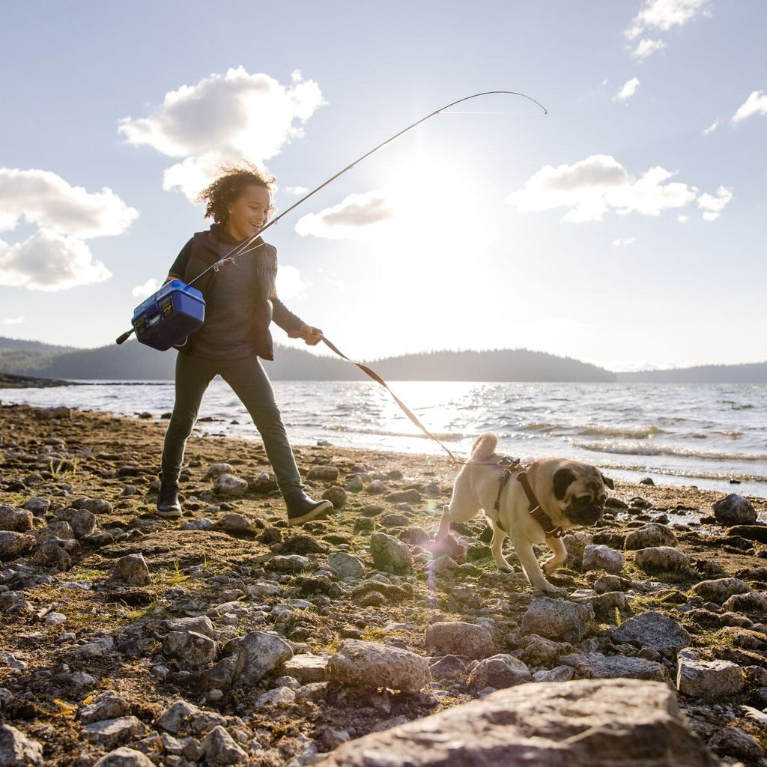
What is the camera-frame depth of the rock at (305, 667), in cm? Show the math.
Edges: (282, 668), (326, 668)
Physical size across the view ≈ 21.0 cm
Size in the image = 326 - 282 = 44 px
Focal length ≈ 540 px
Distance = focal length × physical size / size in the image = 540 × 21.0 / 44 = 257.7 cm
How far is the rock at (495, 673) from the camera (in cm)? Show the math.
Edges: (467, 682), (527, 666)
Physical size across the view ≈ 30.1 cm
Size in the image = √((527 - 467)² + (682 - 666)²) = 62 px
Distance = focal length × physical size / size in the image = 540 × 30.1 / 62 = 262.2 cm
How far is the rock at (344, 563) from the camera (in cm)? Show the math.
Edges: (327, 564), (364, 564)
Physical size across the view ≈ 28.9 cm
Size in the image = 364 - 327 = 37 px
Distance = focal length × physical size / size in the image = 540 × 28.9 / 37 = 421.8 cm
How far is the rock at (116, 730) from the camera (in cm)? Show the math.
Edges: (86, 739), (143, 725)
Physical size across the view ≈ 21.6 cm
Size in the image = √((143 - 86)² + (739 - 725)²) = 59 px
Distance = focal length × physical size / size in the image = 540 × 21.6 / 59 = 197.7 cm
